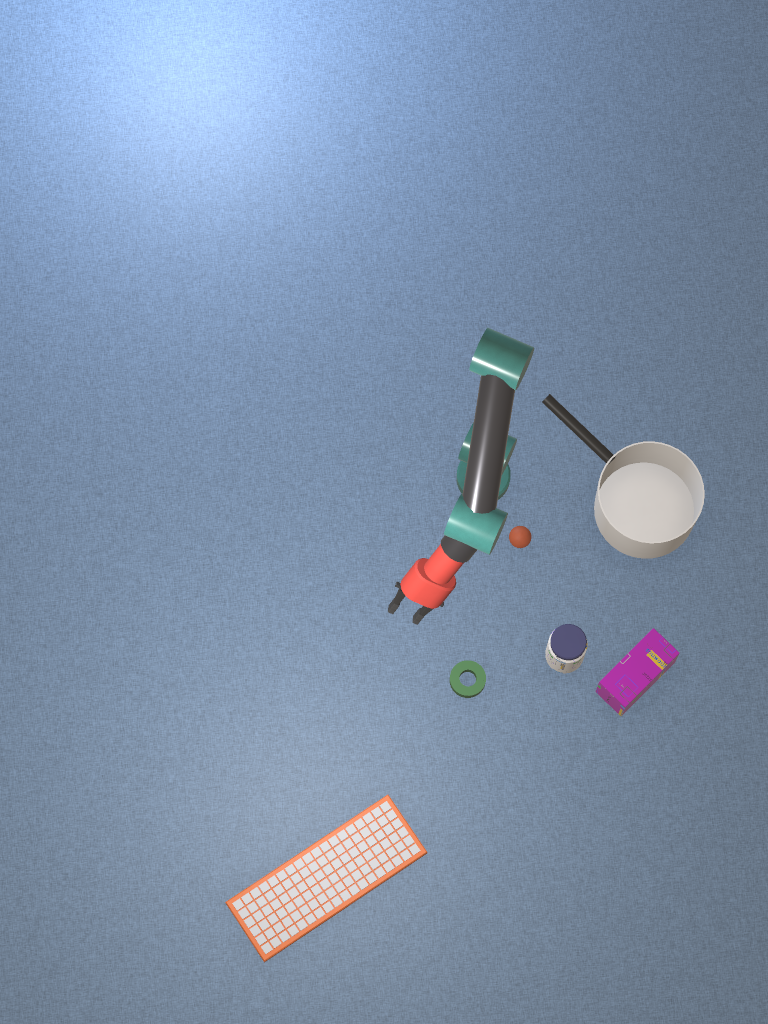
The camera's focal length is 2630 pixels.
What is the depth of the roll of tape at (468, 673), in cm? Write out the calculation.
True span ~ 7.0 cm
Edges: (468, 660), (468, 697)
Span in pixels = 697 - 660 = 37 px
Depth = focal length * true span / span in pixels = 2630 * 7.0 / 37 = 497.6 cm
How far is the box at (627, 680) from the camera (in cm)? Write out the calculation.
True span ~ 15.9 cm
Edges: (606, 702), (667, 641)
Span in pixels = sqrt((667 - 606)**2 + (702 - 641)**2) = 86 px
Depth = focal length * true span / span in pixels = 2630 * 15.9 / 86 = 486.2 cm
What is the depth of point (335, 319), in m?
5.142
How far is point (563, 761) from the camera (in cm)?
489.4
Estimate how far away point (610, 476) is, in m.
5.051
